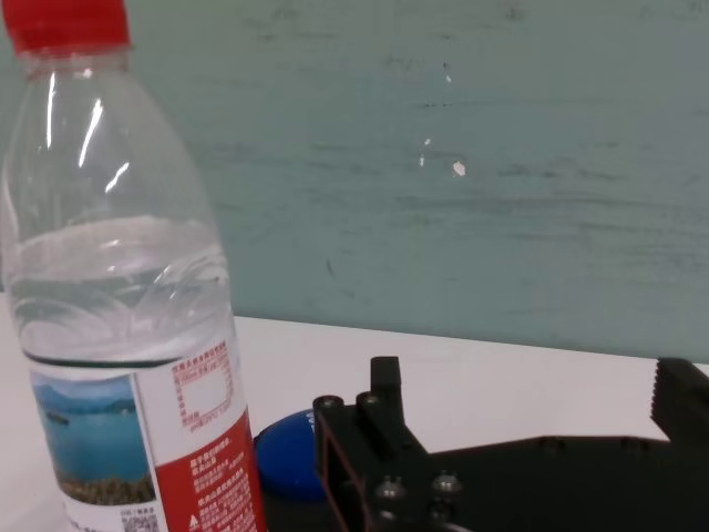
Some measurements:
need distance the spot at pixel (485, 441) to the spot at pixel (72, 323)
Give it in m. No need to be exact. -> 0.24 meters
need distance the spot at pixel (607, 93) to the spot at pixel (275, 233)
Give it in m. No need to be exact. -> 0.26 meters
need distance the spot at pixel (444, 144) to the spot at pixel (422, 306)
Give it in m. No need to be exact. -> 0.12 meters
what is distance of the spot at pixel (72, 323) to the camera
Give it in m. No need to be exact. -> 0.18 meters
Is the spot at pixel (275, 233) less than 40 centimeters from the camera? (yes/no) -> No
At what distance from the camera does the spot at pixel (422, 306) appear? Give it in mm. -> 495 millimeters
